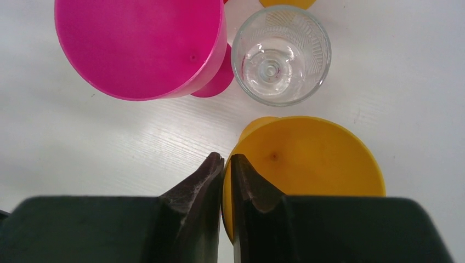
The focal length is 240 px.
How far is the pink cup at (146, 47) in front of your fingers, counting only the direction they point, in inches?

2.9 in

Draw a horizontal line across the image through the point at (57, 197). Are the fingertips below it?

no

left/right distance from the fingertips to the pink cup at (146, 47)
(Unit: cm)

left: 5.9 cm

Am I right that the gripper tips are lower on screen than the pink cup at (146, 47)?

yes

